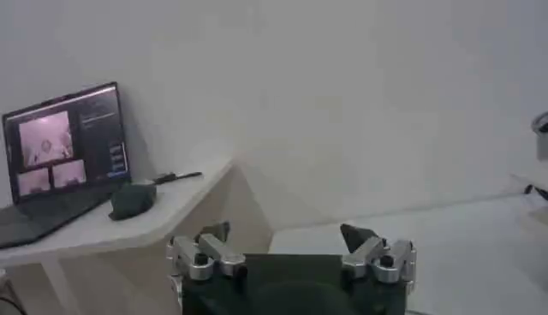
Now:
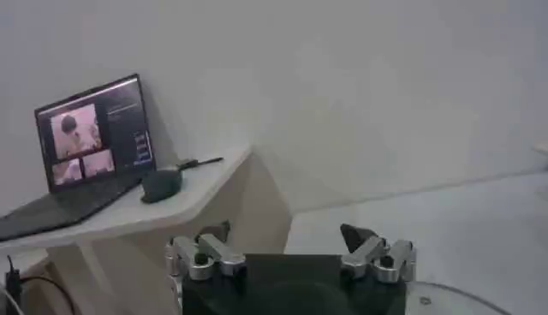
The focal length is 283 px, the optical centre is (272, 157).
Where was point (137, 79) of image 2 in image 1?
[115, 87]
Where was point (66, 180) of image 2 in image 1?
[33, 190]
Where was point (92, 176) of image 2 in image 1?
[62, 187]
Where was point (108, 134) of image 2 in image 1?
[81, 144]
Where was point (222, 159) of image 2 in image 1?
[200, 174]
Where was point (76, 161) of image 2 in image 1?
[45, 171]
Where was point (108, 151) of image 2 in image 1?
[80, 162]
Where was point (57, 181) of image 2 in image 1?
[23, 192]
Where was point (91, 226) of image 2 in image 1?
[54, 244]
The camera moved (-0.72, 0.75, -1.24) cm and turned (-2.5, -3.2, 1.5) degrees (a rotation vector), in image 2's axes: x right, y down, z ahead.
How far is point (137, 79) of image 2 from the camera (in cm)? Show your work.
Match in image 1: (115, 87)
Lens distortion: small
With the camera's turn undone = (115, 87) rotated by (2.5, 3.2, -1.5) degrees = (132, 80)
Parallax in x = 132 - 137 = -5 px, too small to triangulate
Estimated depth ≈ 69.1 cm
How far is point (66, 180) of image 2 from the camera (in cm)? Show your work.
Match in image 1: (33, 190)
Lens distortion: small
With the camera's turn undone = (33, 190) rotated by (2.5, 3.2, -1.5) degrees = (61, 182)
Parallax in x = 61 - 66 = -5 px, too small to triangulate
Estimated depth ≈ 74.4 cm
